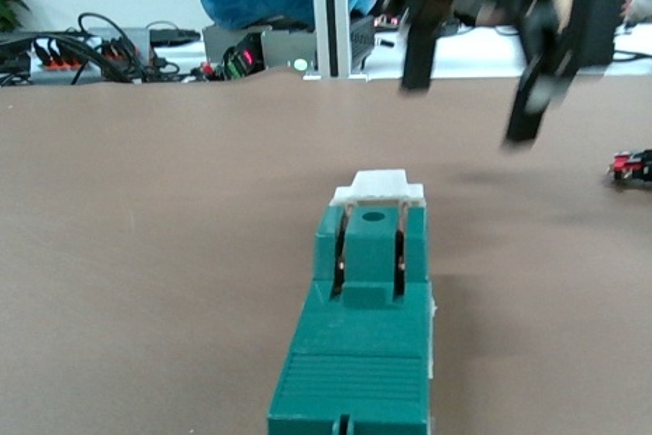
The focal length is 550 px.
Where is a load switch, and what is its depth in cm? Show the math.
Location: (359, 355)
Edges: (295, 330), (432, 333)
Size in the image = √((432 − 295)² + (333 − 330)²) = 137 px
Physical size ≈ 4.4 cm
Distance from the camera = focal length × physical size / size in the image = 550 × 4.4 / 137 = 17.7 cm
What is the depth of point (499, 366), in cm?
20.6
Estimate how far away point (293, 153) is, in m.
0.437
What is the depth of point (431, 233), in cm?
30.8
